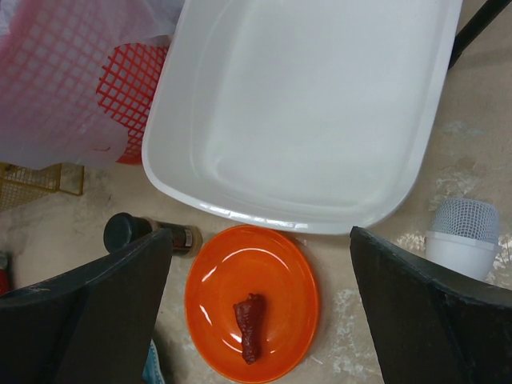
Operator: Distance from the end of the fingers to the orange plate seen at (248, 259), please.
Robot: 19 centimetres
